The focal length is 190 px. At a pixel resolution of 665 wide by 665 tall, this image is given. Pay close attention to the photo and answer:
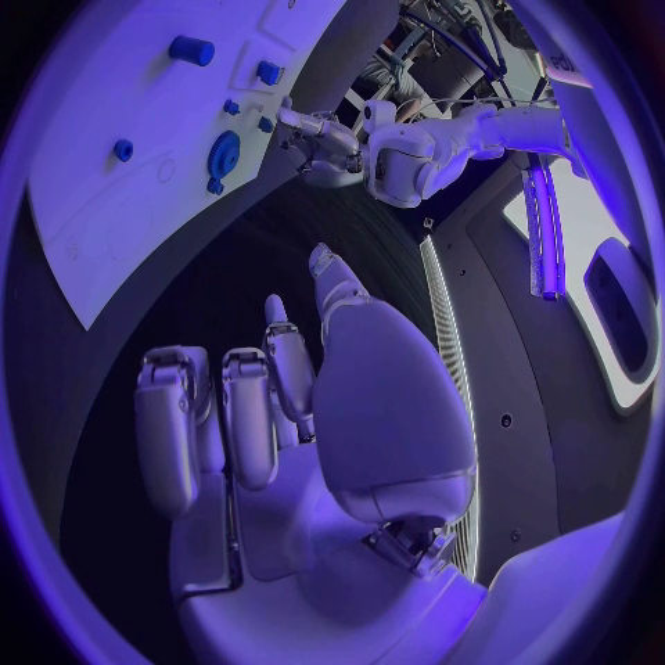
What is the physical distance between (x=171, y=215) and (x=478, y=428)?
158.8 centimetres

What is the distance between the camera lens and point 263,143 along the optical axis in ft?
0.93

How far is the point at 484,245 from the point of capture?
5.008 feet

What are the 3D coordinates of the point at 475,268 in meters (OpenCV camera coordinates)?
(1.523, -0.528, 1.513)

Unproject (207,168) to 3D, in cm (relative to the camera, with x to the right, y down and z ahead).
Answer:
(-16.8, -18.4, 19.1)

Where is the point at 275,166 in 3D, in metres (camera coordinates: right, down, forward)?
(-0.142, -0.360, 0.421)

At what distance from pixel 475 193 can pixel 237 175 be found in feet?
10.51

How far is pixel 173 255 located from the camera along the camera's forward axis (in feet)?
0.79

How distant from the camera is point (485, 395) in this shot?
1009mm

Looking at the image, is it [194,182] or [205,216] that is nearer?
[194,182]

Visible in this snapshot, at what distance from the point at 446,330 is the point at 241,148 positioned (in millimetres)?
1798

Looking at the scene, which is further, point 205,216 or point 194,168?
point 205,216

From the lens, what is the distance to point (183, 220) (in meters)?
0.21

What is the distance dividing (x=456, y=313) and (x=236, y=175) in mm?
1850

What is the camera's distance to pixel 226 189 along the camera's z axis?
0.27 m

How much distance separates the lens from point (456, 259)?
5.797 feet

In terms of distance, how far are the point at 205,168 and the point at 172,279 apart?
6.82 inches

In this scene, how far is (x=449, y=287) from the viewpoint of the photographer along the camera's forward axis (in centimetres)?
169.3

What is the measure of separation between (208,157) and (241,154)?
0.09m

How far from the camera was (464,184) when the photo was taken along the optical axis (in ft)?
6.33
